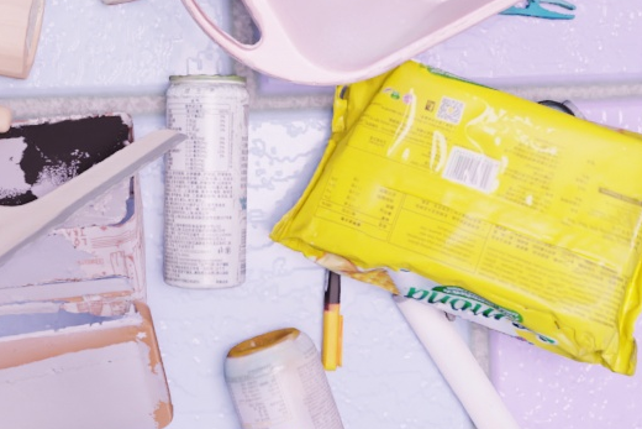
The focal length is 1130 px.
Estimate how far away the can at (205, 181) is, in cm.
78.6
